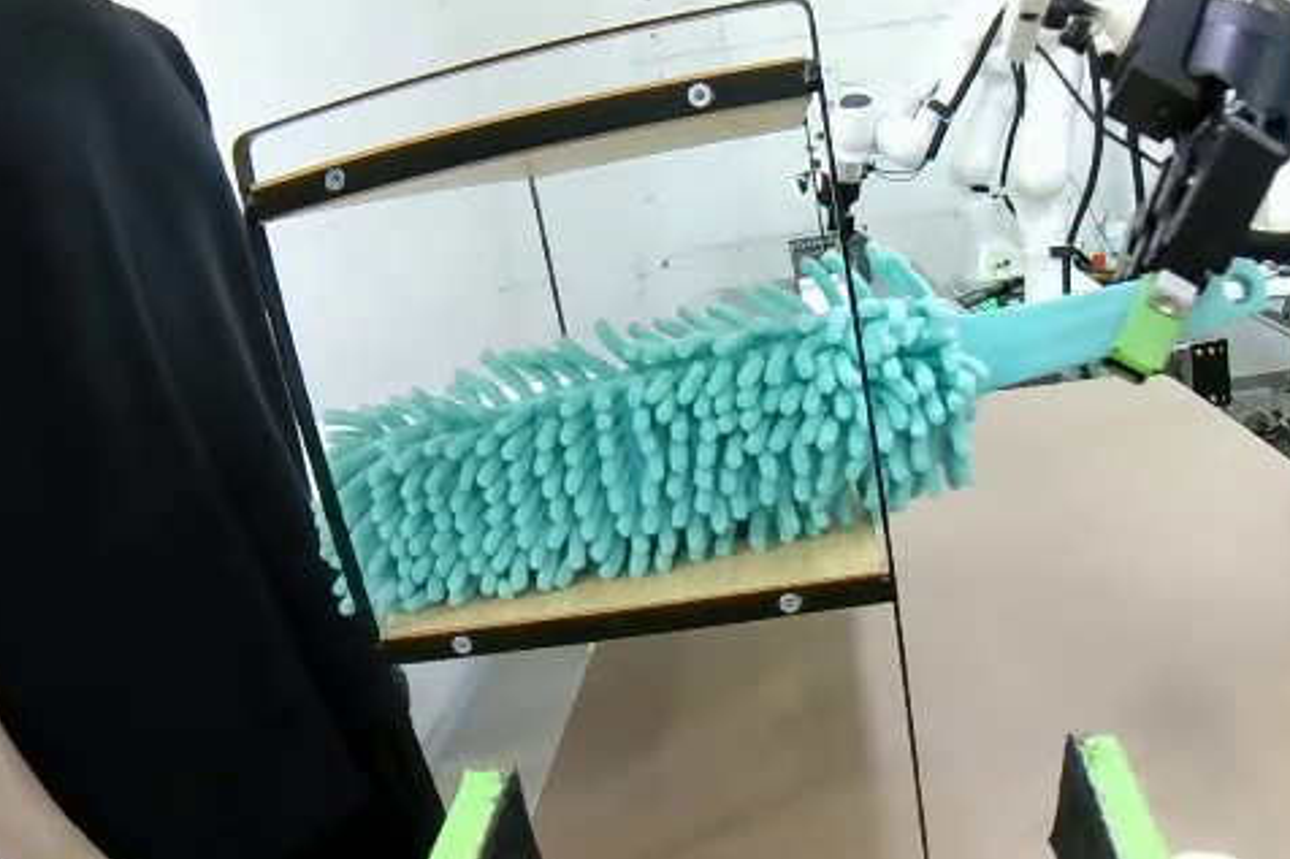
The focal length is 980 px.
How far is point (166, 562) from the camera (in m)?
0.481
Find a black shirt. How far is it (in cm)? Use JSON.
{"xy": [69, 386], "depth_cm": 42.5}
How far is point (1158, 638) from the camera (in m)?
0.559
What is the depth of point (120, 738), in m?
0.455
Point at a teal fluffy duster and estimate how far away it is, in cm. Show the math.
Pixel: (705, 440)
Edges: (351, 529), (966, 356)
Size in the image = sqrt((966 - 351)^2 + (529 - 356)^2) = 639 px
True size: about 25.9 cm
Depth = focal length * true size / size in the image = 980 * 25.9 / 639 = 39.7 cm
